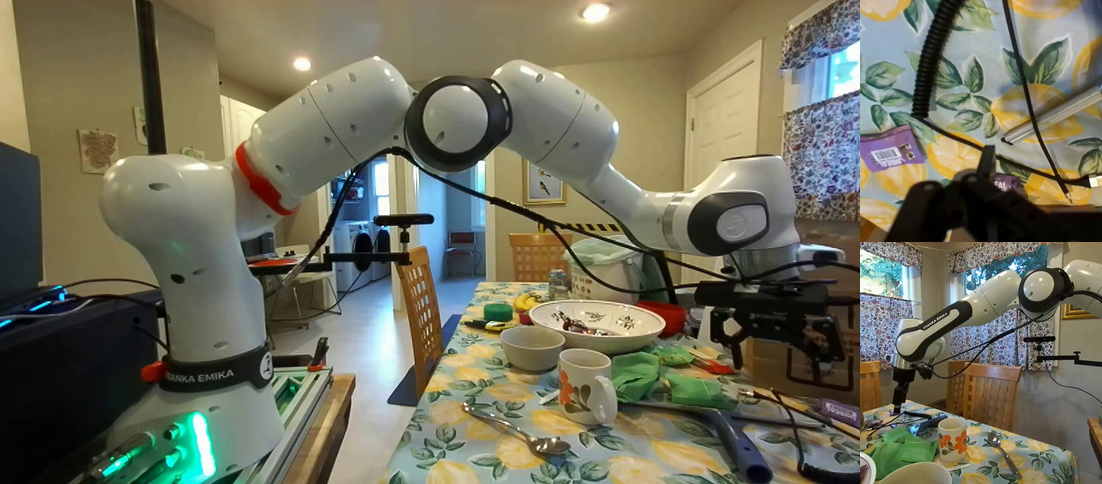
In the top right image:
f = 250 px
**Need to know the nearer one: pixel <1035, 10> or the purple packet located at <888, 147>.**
pixel <1035, 10>

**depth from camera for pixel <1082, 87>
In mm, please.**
206 mm

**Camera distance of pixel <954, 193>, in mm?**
114 mm

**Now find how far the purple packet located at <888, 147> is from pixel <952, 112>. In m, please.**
0.084 m

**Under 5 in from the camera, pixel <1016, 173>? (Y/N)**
N

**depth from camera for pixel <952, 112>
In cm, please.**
25.5 cm

